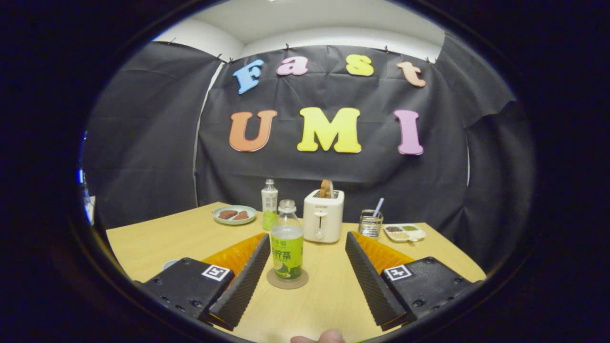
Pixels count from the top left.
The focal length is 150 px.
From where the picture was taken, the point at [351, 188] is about 72.3 cm away.
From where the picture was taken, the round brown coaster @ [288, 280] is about 24.2 cm away.
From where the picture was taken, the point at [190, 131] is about 78.5 cm away.
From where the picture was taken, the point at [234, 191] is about 79.9 cm away.
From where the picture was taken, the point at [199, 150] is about 84.2 cm away.
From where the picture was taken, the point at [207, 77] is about 79.5 cm away.
